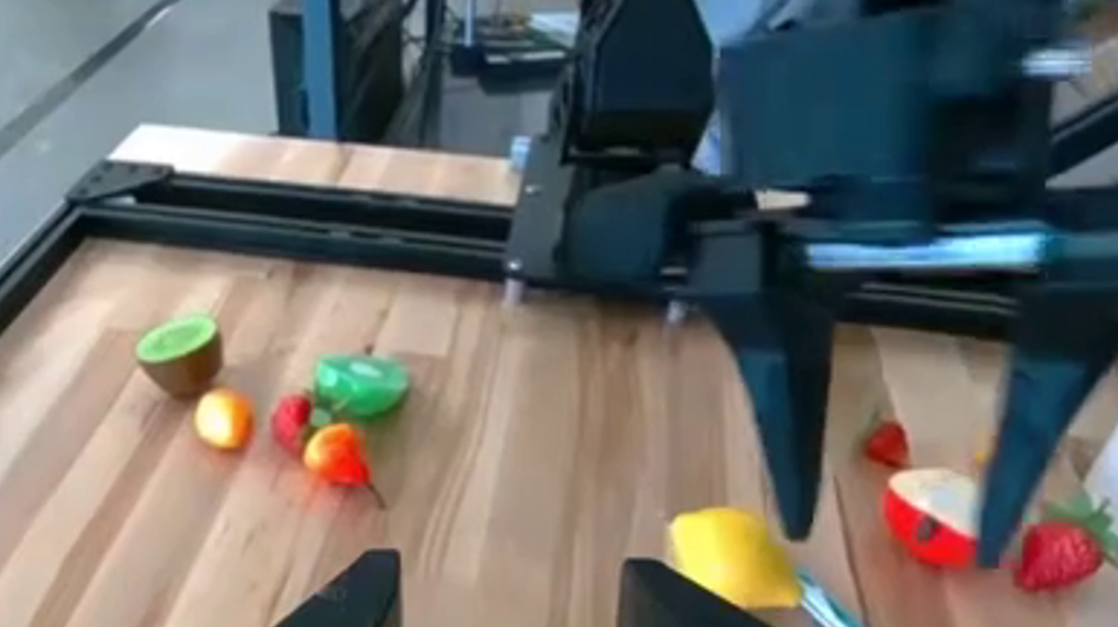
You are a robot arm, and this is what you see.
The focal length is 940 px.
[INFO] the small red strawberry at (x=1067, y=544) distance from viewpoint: 43.3 cm
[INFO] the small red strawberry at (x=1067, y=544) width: 4.2 cm
